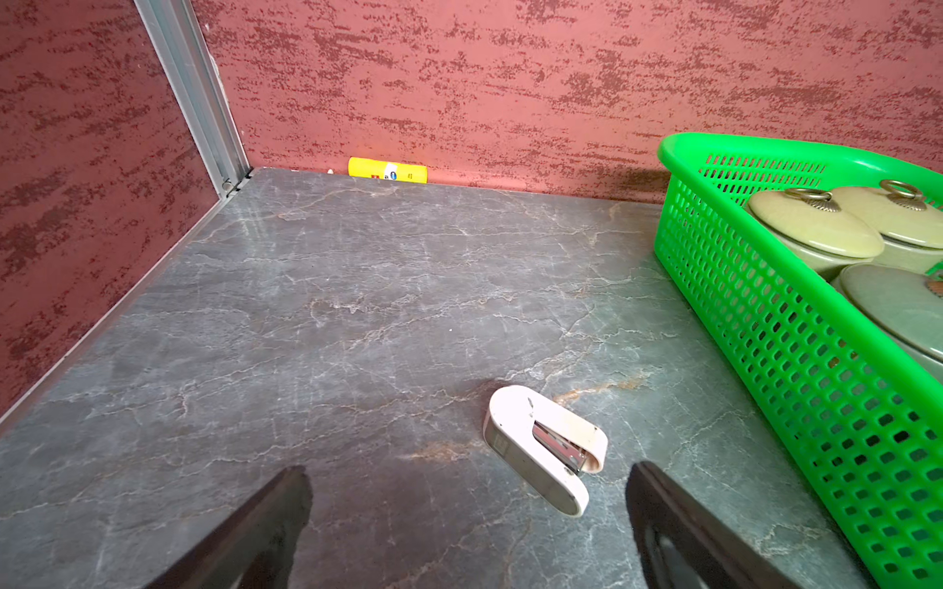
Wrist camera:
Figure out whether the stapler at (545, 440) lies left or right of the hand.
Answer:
Right.
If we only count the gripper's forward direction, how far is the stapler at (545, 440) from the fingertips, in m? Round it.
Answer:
0.06 m.
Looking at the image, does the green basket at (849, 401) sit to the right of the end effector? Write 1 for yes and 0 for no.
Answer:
1
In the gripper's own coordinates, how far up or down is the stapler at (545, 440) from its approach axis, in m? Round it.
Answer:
0.06 m down.
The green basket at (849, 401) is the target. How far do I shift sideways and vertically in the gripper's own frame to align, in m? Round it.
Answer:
0.19 m to the right; 0.03 m down.
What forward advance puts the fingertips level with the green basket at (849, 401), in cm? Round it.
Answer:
6 cm.
